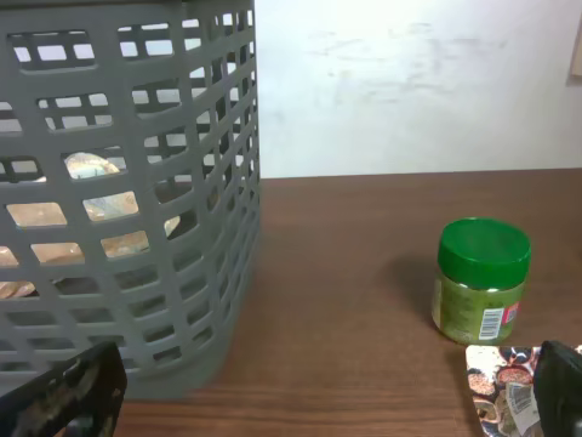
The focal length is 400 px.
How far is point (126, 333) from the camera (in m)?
0.226
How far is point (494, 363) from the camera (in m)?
0.273
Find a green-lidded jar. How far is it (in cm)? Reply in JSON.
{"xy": [484, 255], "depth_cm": 27.6}
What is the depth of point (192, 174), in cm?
20.9
